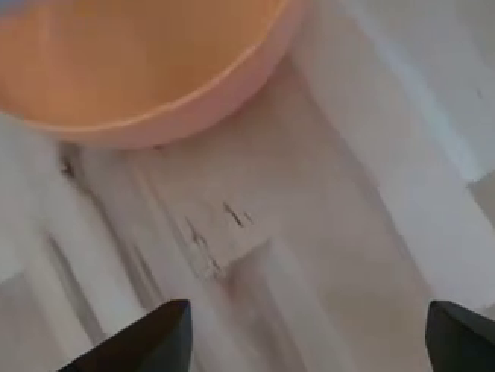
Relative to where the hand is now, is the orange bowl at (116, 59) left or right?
left
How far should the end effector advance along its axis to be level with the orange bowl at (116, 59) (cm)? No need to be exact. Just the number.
19
